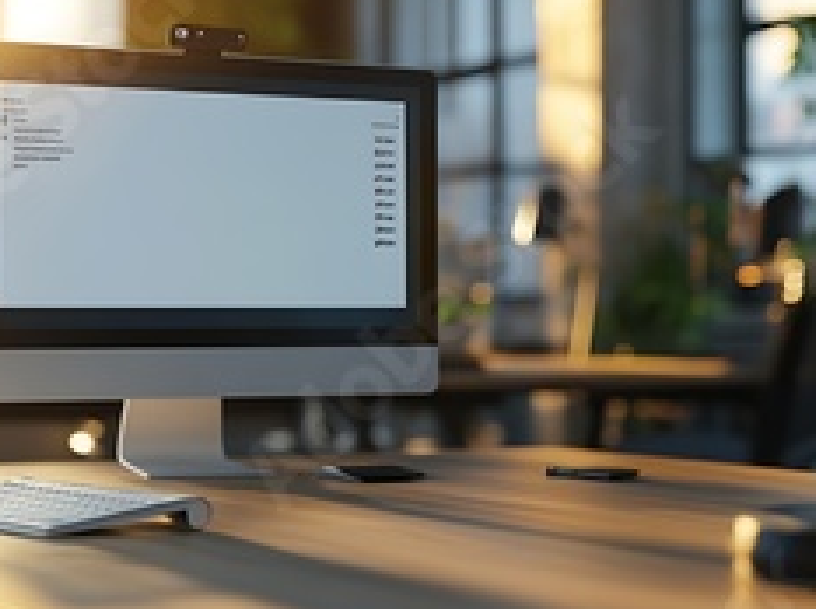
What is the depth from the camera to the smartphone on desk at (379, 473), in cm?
269.5
